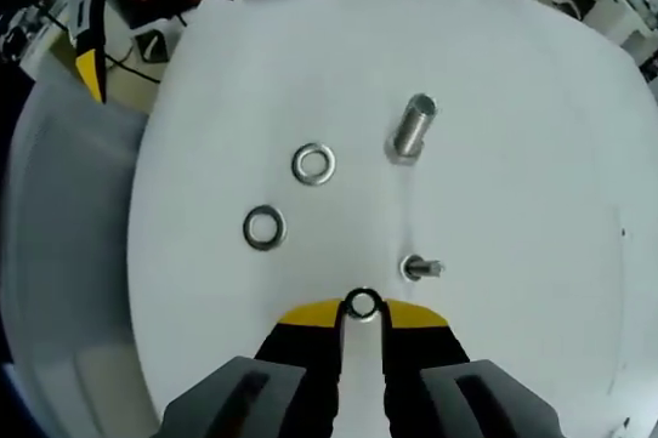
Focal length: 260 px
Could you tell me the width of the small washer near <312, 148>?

about 1.3 inches

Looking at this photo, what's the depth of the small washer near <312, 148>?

about 8.1 inches

